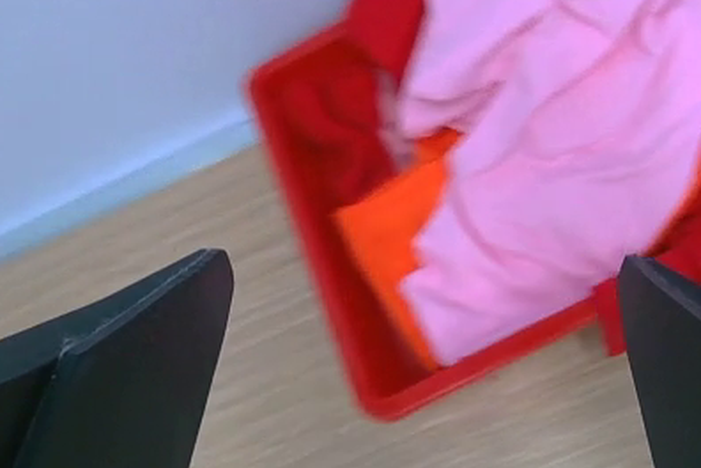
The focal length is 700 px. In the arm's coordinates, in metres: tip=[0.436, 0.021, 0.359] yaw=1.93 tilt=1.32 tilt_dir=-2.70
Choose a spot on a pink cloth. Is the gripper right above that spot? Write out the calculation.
Pink cloth: at (576, 43)
Going straight down, the gripper lands at: (578, 429)
Gap right in the image ~ 0.027 m
Gap up in the image ~ 0.215 m
Image right, in the arm's axes = (cos(yaw), sin(yaw)) = (cos(1.93), sin(1.93)) = (-0.352, 0.936)
Image up, in the arm's axes = (-sin(yaw), cos(yaw)) = (-0.936, -0.352)
Move = gap right * image right + gap up * image up = 0.027 * (-0.352, 0.936) + 0.215 * (-0.936, -0.352) = (-0.211, -0.050) m
Goal = tip + move = (0.436, 0.021) + (-0.211, -0.050) = (0.225, -0.029) m
Distance to move = sqrt((-0.211)**2 + (-0.050)**2) = 0.217 m
Lined up (within 0.02 m)? 0.217 >= 0.02, so no
